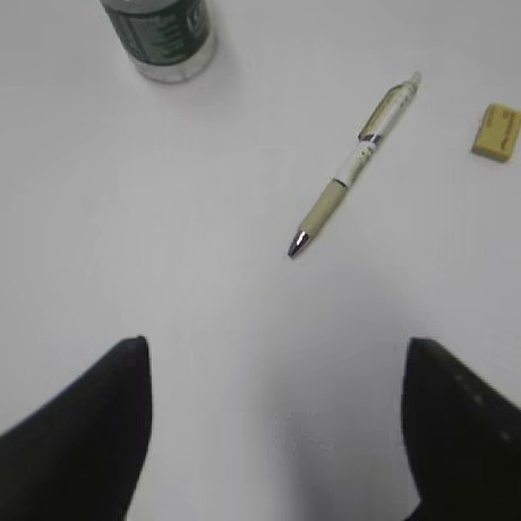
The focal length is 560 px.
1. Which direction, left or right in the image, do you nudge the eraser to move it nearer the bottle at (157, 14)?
left
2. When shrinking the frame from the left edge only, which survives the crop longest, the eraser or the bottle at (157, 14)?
the eraser
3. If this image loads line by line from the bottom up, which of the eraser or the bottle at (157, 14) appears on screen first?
the eraser
